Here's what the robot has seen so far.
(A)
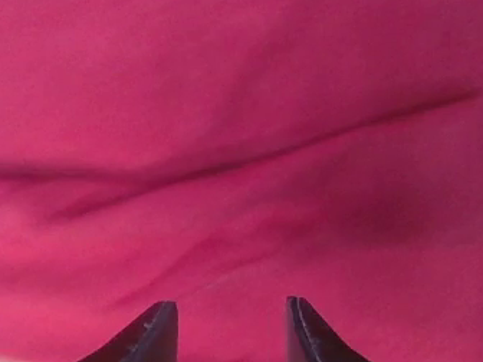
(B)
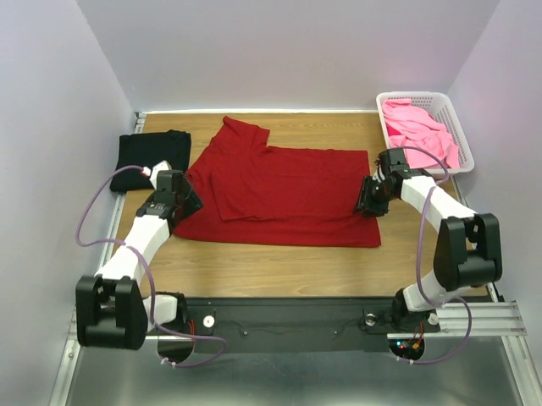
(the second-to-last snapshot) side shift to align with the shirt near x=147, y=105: 28 mm to the left
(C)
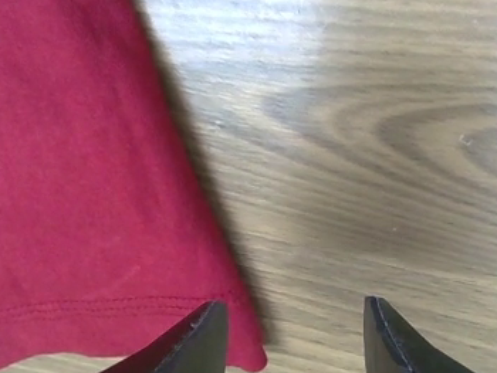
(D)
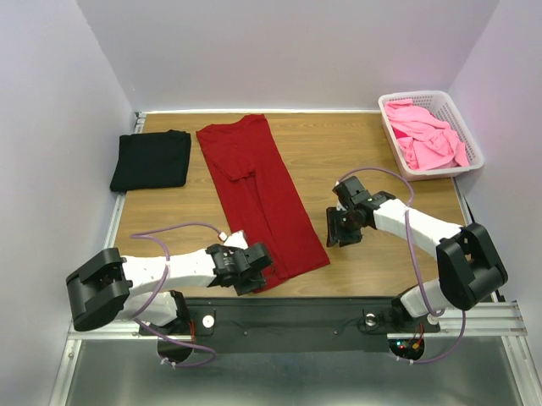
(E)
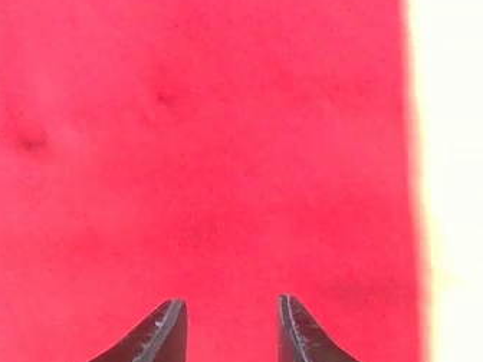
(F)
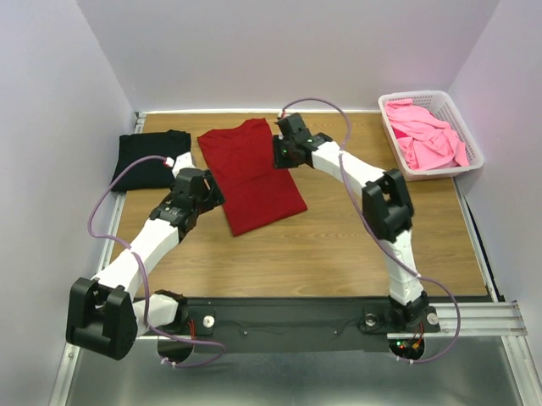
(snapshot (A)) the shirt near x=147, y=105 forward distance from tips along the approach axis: 70 mm
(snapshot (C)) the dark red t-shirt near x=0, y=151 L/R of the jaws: left
